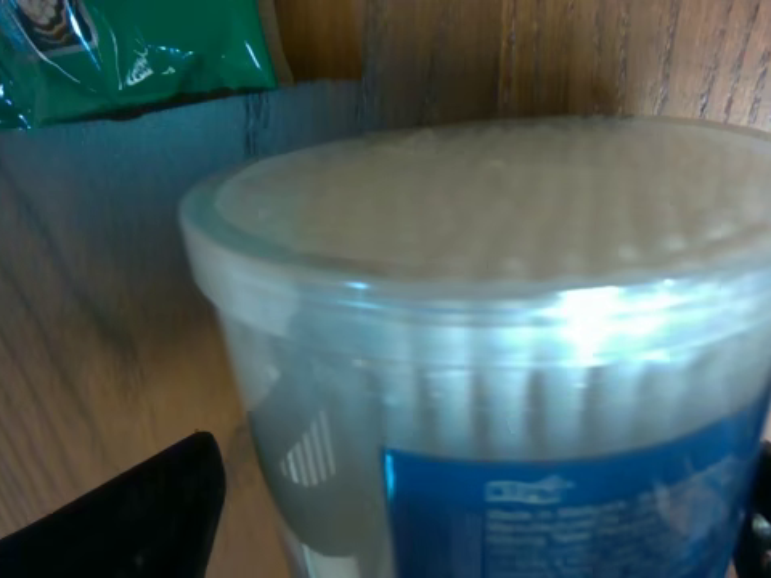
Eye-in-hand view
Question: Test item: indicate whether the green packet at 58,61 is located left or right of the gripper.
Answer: left

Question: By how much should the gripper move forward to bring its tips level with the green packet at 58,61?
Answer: 3.1cm

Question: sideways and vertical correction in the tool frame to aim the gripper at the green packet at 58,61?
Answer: 7.4cm to the left / 6.9cm up

